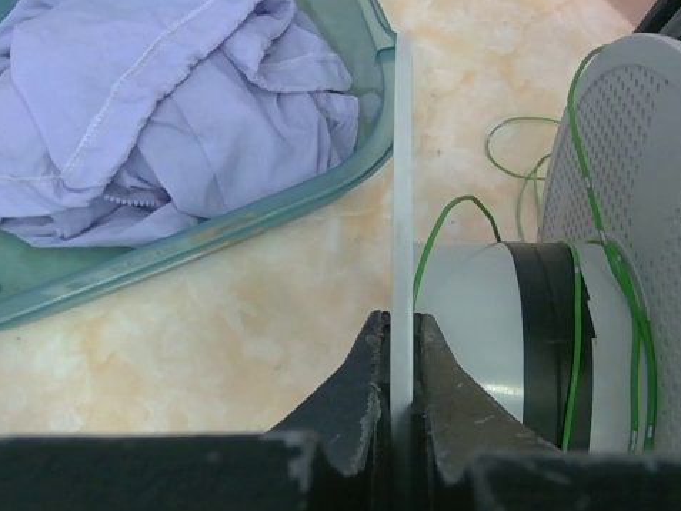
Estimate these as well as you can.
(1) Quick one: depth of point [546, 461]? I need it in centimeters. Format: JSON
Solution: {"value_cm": 3.2}
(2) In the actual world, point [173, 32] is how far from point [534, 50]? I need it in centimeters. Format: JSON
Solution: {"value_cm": 26.3}
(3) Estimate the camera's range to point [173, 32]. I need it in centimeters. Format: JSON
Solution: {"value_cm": 38.4}
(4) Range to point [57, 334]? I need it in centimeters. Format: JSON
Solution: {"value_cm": 42.4}
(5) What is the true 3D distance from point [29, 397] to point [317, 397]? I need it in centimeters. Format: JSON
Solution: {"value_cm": 37.8}
